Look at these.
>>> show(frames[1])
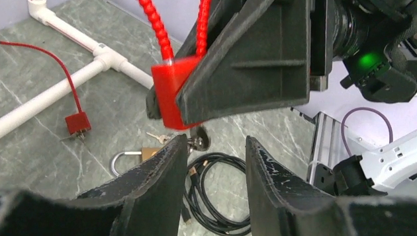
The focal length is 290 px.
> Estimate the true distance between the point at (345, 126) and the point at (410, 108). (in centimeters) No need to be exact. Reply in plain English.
I get 17 cm.
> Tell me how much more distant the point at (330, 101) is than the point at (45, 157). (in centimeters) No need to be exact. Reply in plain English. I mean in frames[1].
I'd say 30 cm.
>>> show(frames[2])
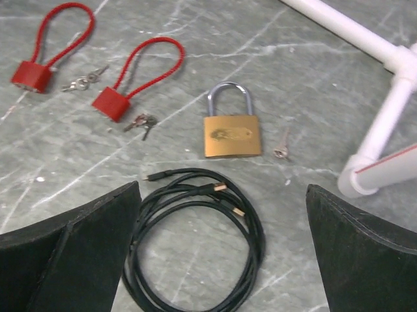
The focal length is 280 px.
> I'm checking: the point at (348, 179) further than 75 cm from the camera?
No.
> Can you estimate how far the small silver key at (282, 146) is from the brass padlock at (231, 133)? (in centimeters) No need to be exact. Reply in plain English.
It comes to 7 cm.
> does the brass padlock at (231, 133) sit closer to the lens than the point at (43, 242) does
No.
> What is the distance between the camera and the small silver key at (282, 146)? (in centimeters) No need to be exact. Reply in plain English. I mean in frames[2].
About 35 cm from the camera.
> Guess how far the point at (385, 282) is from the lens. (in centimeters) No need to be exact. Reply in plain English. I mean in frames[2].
Depth: 7 cm.
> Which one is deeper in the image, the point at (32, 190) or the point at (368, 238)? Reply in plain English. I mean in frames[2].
Probably the point at (32, 190).
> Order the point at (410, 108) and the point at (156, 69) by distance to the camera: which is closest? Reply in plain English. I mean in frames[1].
I'd say the point at (156, 69).
